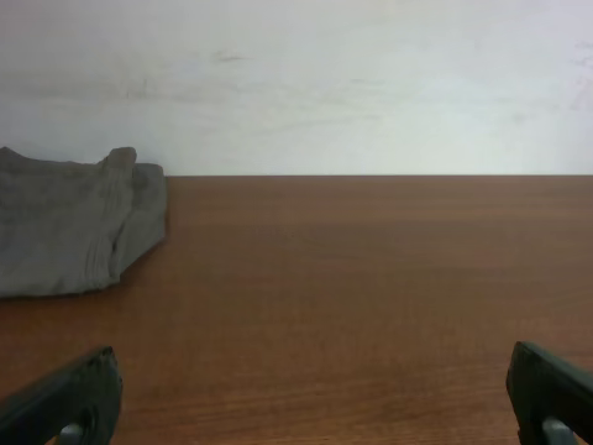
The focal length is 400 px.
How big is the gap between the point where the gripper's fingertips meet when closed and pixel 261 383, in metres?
0.222

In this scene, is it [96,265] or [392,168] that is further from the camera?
[392,168]

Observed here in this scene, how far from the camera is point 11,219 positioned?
1.475 feet

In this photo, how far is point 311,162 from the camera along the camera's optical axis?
62.7 centimetres

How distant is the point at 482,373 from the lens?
0.307 meters

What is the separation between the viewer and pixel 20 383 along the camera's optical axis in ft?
0.968

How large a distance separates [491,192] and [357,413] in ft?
1.493

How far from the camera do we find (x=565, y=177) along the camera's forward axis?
0.666 meters

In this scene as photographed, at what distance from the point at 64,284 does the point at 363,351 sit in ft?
0.884

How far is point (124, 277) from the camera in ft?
1.327

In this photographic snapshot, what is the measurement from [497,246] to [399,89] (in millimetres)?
265

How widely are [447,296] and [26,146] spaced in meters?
0.594

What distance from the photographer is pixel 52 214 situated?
1.475 ft

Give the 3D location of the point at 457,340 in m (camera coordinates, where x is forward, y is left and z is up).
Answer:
(0.338, -0.139, -0.102)

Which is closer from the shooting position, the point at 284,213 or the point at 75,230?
the point at 75,230

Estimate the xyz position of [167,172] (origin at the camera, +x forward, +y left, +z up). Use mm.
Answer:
(619, 195, 76)

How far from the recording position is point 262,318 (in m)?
0.359

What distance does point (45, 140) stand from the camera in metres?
0.582

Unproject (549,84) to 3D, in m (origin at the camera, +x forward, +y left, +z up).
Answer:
(0.590, -0.387, 0.211)

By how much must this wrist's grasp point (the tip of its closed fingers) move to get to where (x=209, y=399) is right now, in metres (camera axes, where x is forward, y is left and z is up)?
(0.191, 0.065, -0.092)

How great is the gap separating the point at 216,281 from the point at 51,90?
373 mm

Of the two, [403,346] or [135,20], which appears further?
[135,20]

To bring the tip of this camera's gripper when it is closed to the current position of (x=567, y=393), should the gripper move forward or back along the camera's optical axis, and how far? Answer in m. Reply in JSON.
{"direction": "back", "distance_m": 0.024}

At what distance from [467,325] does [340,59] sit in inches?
15.30

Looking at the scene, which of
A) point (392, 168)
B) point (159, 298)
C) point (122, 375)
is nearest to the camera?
point (122, 375)

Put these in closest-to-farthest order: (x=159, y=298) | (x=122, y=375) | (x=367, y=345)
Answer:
(x=122, y=375) → (x=367, y=345) → (x=159, y=298)

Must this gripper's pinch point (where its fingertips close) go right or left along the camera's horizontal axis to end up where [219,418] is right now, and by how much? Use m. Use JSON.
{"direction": "left", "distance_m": 0.056}
